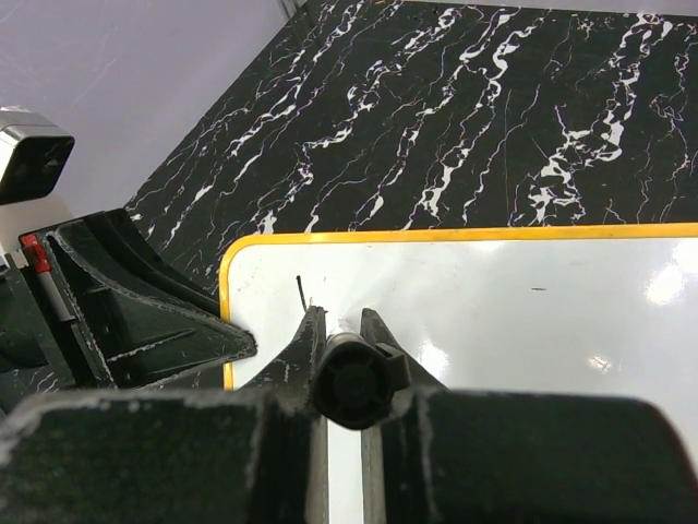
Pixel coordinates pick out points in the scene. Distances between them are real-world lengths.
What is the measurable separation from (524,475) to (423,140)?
0.47 metres

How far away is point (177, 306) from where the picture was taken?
0.781ft

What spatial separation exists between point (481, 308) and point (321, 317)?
9.4 cm

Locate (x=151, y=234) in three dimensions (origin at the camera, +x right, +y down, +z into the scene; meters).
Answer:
(-0.256, -0.041, 0.537)

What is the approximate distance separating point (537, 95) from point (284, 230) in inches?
12.26

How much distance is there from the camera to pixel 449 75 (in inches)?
20.23

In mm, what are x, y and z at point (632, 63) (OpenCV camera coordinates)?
(291, -211, 440)

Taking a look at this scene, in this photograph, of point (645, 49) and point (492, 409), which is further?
point (645, 49)

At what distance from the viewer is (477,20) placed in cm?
54.9

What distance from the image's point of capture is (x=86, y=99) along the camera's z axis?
20.90 inches

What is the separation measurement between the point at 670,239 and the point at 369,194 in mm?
319

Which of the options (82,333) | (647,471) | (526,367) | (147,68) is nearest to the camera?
(647,471)

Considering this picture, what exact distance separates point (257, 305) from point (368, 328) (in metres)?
0.13

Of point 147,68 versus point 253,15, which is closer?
point 147,68

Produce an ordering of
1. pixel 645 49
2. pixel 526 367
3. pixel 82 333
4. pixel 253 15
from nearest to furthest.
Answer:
1. pixel 526 367
2. pixel 82 333
3. pixel 645 49
4. pixel 253 15

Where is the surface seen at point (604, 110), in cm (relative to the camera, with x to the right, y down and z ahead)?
(25.1, -15.6, 42.2)

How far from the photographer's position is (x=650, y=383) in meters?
0.18

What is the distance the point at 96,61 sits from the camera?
527 millimetres

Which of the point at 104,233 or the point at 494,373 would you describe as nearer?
the point at 494,373

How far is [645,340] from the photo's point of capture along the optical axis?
0.577 feet

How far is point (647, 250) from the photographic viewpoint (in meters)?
0.17

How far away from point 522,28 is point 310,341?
0.56 meters

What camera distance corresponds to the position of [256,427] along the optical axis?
0.115 ft
